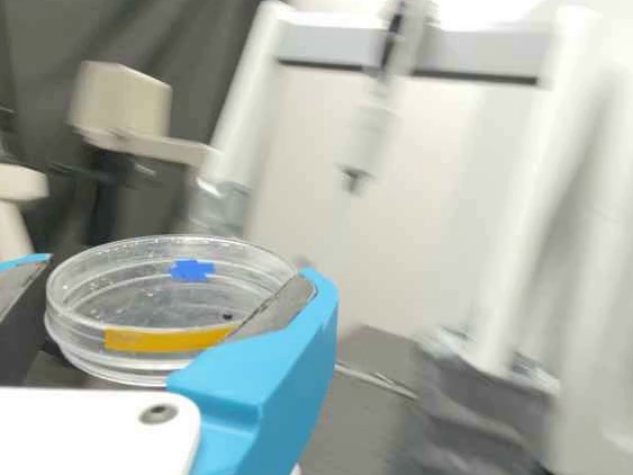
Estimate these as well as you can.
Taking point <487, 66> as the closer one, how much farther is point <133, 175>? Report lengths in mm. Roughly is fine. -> Approximately 197 millimetres.
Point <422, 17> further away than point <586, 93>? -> yes
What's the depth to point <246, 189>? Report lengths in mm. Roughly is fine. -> About 482 millimetres.
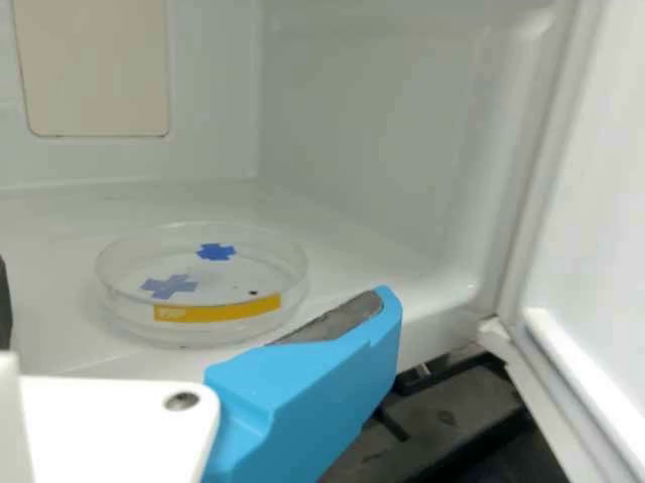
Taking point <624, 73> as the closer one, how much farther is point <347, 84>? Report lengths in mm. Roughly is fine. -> Approximately 141 millimetres.
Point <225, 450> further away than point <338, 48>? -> no
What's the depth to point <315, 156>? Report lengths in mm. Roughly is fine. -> About 349 millimetres.
